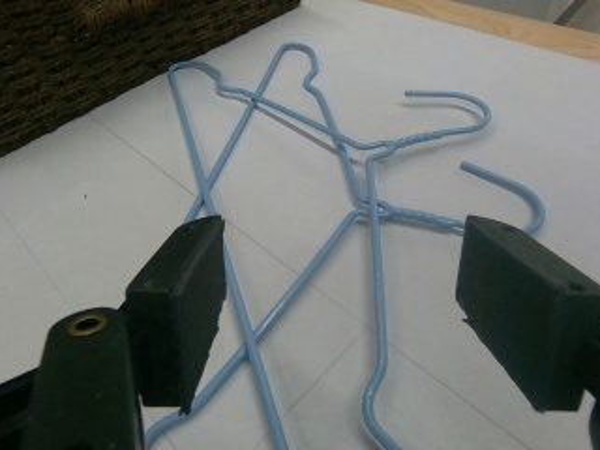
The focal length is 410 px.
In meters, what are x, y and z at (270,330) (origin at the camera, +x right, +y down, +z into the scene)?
(-0.014, 0.050, 0.191)

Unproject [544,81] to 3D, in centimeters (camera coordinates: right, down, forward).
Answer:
(18.6, -10.9, 30.6)

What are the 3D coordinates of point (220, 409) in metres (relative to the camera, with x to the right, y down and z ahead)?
(-0.033, 0.077, 0.169)

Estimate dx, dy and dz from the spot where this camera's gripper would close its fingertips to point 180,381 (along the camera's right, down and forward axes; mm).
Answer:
(-31, 19, -41)

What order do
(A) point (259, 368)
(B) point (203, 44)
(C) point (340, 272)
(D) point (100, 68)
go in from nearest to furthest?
1. (A) point (259, 368)
2. (C) point (340, 272)
3. (D) point (100, 68)
4. (B) point (203, 44)

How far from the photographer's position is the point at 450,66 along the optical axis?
1.084ft

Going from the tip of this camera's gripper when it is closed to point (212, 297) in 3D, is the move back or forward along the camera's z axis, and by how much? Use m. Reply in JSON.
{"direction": "back", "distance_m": 0.023}

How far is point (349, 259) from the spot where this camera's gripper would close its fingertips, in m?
0.10

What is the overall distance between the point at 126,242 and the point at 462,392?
0.625 feet

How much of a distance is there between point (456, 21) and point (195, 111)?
0.30m

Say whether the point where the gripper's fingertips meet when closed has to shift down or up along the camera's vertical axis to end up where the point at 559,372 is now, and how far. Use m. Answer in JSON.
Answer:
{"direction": "down", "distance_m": 0.018}

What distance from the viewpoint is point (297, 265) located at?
21.5 centimetres

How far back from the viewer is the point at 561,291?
0.227 ft

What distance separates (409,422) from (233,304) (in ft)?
0.31

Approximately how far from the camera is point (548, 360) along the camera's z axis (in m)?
0.07

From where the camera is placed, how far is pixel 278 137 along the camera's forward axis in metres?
0.29

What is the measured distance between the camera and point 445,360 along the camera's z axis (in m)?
0.17

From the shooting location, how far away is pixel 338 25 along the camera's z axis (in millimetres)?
397

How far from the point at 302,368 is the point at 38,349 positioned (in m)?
0.13

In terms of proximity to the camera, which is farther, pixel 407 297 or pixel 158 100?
pixel 158 100

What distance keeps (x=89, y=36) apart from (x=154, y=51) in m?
0.06

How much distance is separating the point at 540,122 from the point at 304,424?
0.25 m

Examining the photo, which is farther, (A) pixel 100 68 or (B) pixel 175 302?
(A) pixel 100 68

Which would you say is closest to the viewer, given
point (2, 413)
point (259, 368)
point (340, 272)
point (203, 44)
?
point (2, 413)

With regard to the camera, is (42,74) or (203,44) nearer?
(42,74)

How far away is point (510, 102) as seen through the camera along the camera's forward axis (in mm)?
292

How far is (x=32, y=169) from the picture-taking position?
11.47 inches
